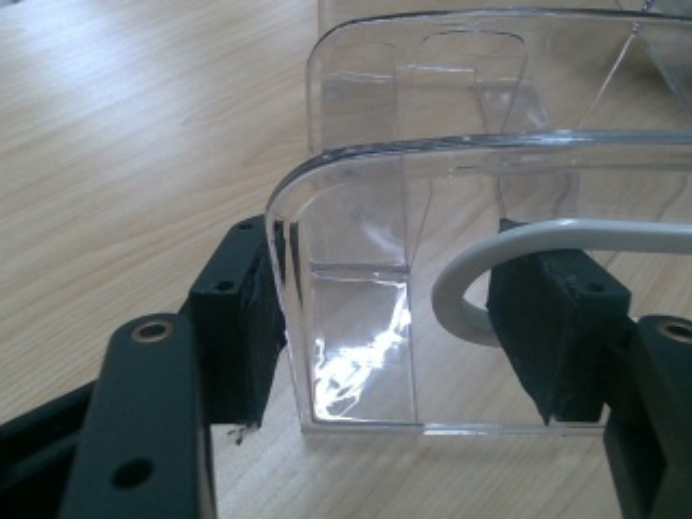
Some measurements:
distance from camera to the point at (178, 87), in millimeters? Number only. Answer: 312
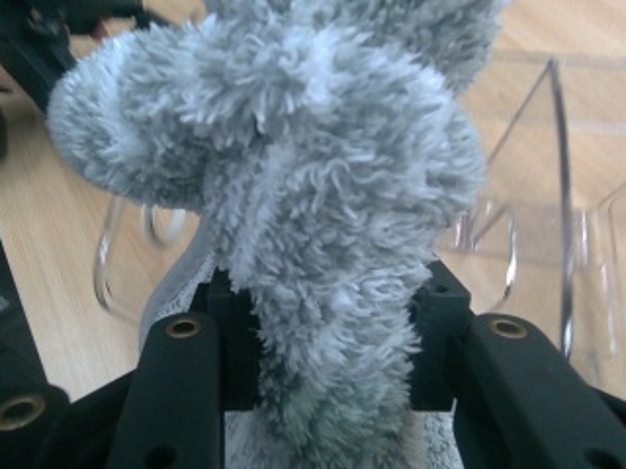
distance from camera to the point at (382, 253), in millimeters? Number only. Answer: 74
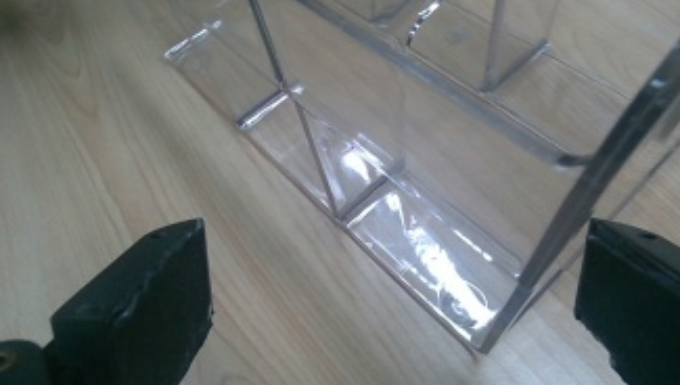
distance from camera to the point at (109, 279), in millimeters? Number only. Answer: 72
